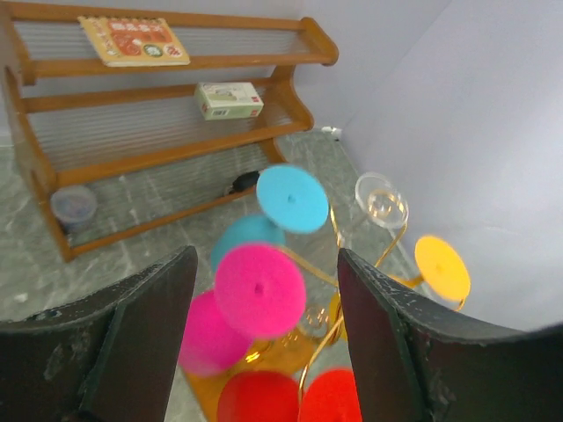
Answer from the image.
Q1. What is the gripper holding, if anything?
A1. The gripper does not appear to be holding anything.

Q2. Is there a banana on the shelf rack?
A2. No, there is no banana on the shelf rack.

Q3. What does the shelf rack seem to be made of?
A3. Brown wood

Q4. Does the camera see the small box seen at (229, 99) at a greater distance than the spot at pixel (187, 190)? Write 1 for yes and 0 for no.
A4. 0

